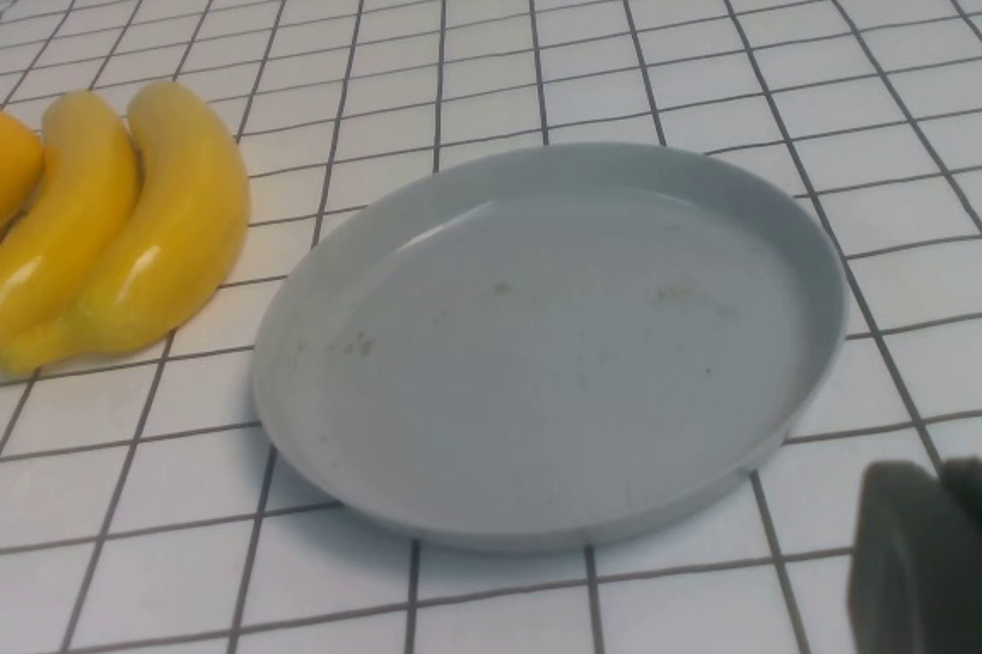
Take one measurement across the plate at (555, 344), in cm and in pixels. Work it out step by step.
Physical span ≈ 19.0 cm
Edges: (254, 394), (845, 301)
Span in the image = √((845 - 254)² + (394 - 301)²) = 598 px
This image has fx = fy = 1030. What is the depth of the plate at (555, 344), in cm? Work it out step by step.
Depth = focal length × physical span / span in the image = 1030 × 19.0 / 598 = 32.7 cm
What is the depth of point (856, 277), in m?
0.355
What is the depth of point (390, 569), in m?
0.296
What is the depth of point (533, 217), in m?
0.411
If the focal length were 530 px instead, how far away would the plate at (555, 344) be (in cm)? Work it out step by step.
Depth = focal length × physical span / span in the image = 530 × 19.0 / 598 = 16.8 cm
